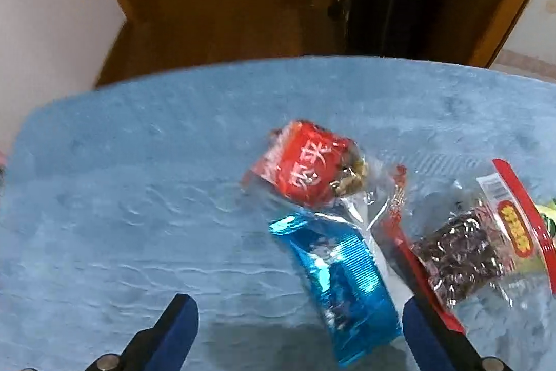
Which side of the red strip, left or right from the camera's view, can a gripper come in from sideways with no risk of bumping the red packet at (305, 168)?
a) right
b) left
a)

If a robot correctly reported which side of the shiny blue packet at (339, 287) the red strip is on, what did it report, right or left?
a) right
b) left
a)

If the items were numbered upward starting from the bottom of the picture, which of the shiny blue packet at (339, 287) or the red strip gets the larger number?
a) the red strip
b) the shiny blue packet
a)

